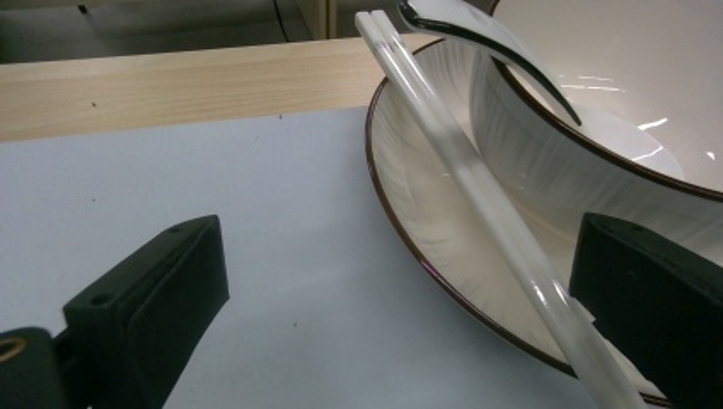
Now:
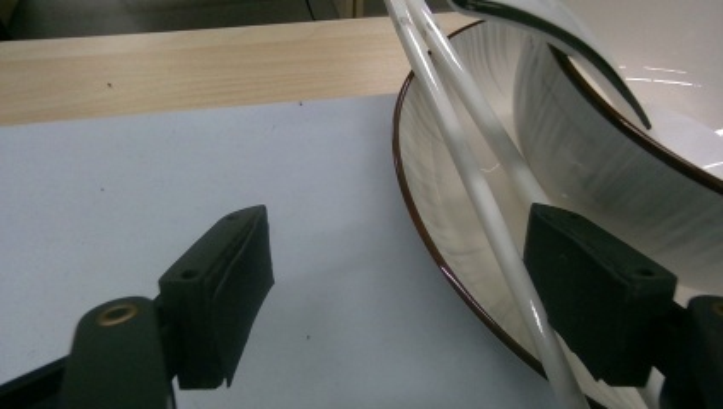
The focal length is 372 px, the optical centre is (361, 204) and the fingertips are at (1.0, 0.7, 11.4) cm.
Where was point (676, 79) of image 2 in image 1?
[605, 85]
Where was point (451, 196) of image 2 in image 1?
[421, 194]
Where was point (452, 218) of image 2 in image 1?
[424, 213]
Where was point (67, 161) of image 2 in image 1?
[57, 174]
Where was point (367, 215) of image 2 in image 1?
[344, 215]
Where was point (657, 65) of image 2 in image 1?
[588, 74]
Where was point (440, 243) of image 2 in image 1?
[414, 234]
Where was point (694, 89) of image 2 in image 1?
[621, 94]
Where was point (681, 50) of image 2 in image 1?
[608, 61]
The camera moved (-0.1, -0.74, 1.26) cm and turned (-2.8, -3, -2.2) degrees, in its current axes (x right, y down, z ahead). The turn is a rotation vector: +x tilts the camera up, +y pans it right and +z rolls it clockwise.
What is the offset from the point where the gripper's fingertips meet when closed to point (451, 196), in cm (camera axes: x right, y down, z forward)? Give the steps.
In image 1: (421, 194)
Lens distortion: small
Without the rotation = (421, 194) rotated by (2.8, 3, 2.2) degrees = (442, 178)
Disparity in y = 178 - 196 = -18 px
Pixels from centre = 178 - 204 = -26 px
Depth = (focal length * move down - pixels from centre * move ahead) / disparity = (372 * (-0.74) - (-26) * 1.26) / (-18) = (-275.28 - (-32.76)) / (-18) = -242.52 / (-18) = 13.5 cm
Right of the camera = (x - centre x) * depth / focal length = (451 - 361) * 13.5 / 372 = 3.3 cm
Down from the camera = (y - centre y) * depth / focal length = (196 - 204) * 13.5 / 372 = -0.3 cm
From the fingertips = (right, down, depth) - fingertips = (3.3, -0.3, 13.5) - (1.0, 0.7, 11.4) = (2.3, -1.0, 2.1) cm
Would the fingertips close on that exact spot? no
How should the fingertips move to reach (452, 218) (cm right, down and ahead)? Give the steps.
In image 1: (424, 213)
Lens distortion: small, but the parallax is too slight for a reliable depth
Depth by eye ≈ 13.1 cm
Right of the camera = (x - centre x) * depth / focal length = (452 - 361) * 13.1 / 372 = 3.2 cm
Down from the camera = (y - centre y) * depth / focal length = (218 - 204) * 13.1 / 372 = 0.5 cm
From the fingertips = (right, down, depth) - fingertips = (3.2, 0.5, 13.1) - (1.0, 0.7, 11.4) = (2.2, -0.2, 1.7) cm
Would the fingertips close on that exact spot? no
